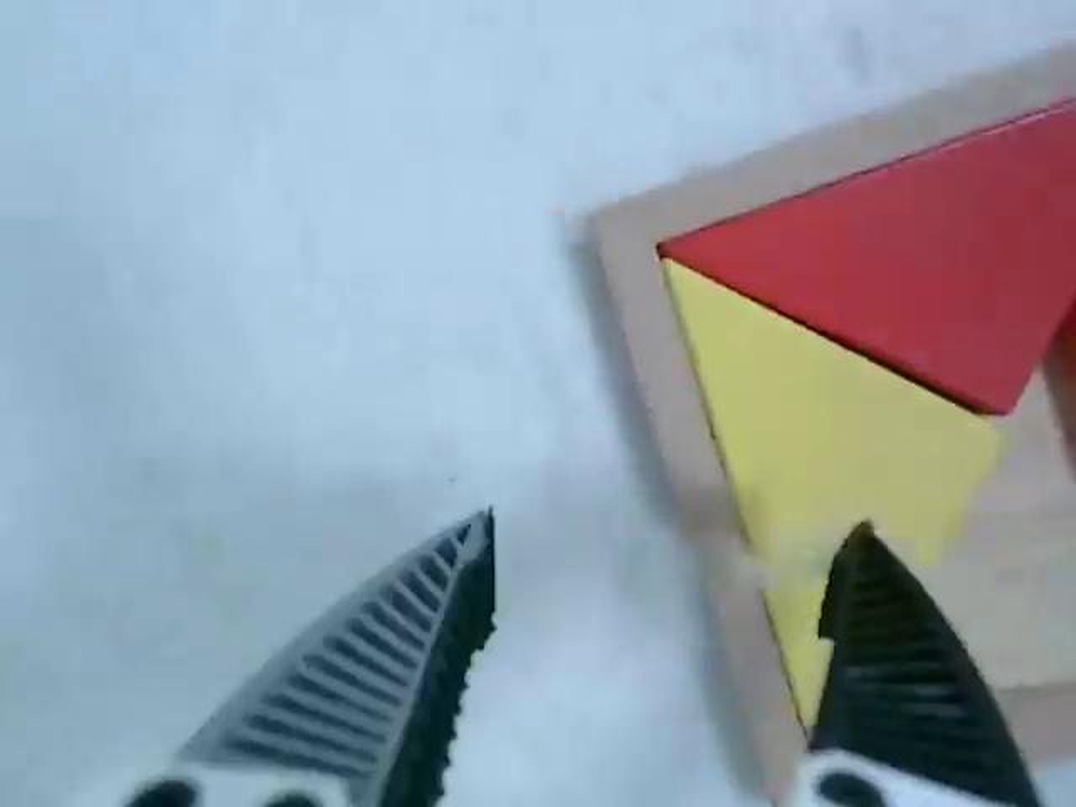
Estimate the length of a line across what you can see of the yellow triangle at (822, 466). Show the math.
Real size ≈ 4.5 cm
Edges: (733, 494), (985, 416)
Apparent size = √((985 - 733)² + (494 - 416)²) = 264 px
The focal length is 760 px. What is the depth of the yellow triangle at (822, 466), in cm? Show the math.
Depth = focal length × real size / apparent size = 760 × 4.5 / 264 = 13.0 cm
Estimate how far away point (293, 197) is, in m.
0.152
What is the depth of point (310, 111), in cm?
15.0
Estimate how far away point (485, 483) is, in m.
0.150
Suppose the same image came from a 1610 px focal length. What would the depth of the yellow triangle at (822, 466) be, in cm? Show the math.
Depth = focal length × real size / apparent size = 1610 × 4.5 / 264 = 27.4 cm
